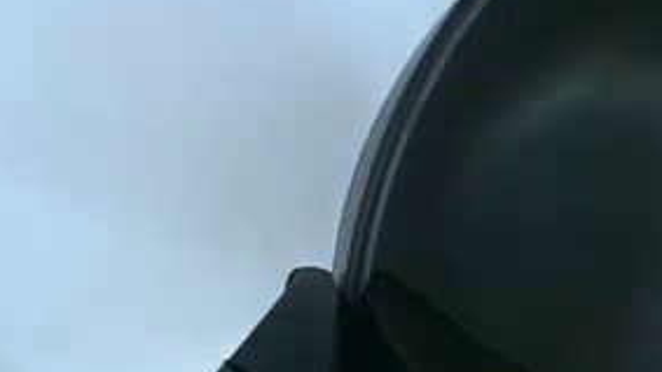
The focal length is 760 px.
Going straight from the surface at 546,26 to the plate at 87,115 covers 107 mm.
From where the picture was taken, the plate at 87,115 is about 179 mm away.
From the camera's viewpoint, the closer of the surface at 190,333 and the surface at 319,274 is the surface at 319,274.
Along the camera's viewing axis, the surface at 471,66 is 121 mm out.
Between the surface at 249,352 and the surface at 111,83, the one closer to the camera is the surface at 249,352.
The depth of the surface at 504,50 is 124 mm.
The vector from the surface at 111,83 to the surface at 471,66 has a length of 96 mm.
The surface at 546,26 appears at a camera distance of 127 mm.
